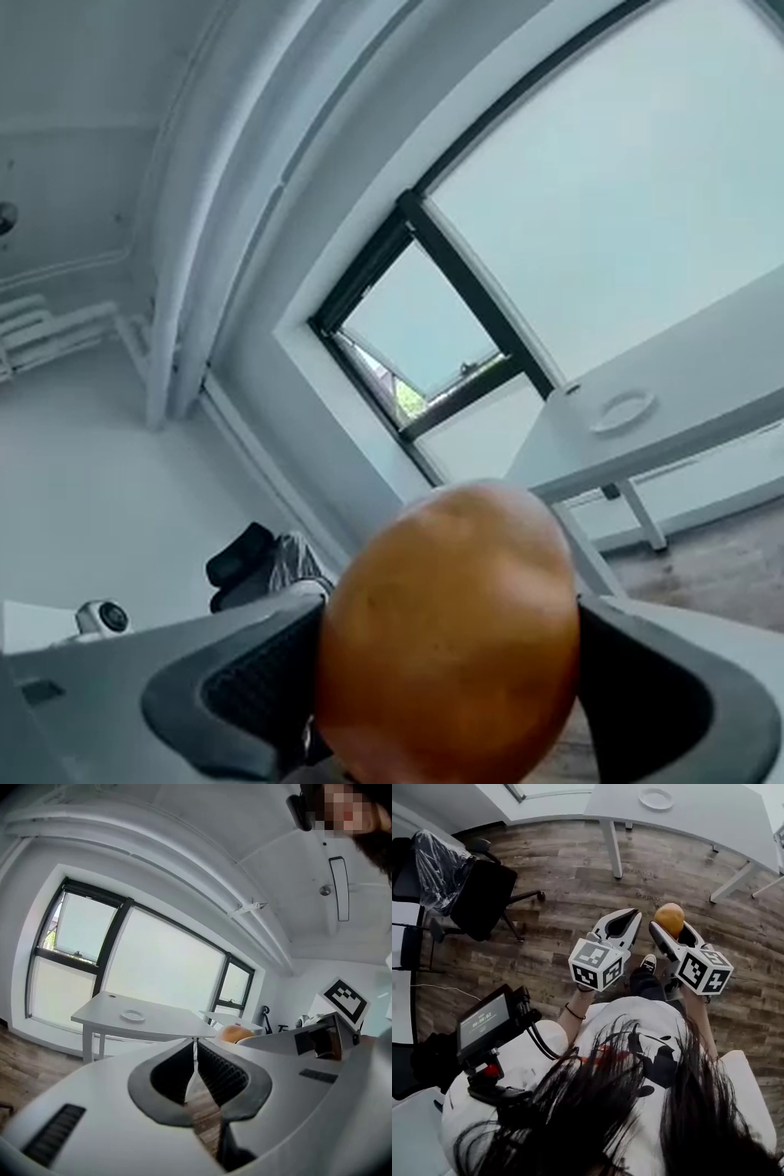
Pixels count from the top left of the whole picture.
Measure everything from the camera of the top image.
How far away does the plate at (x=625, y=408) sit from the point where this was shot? 0.581 m
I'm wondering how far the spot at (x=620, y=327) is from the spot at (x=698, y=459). 0.699 m
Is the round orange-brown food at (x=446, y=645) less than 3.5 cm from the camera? no
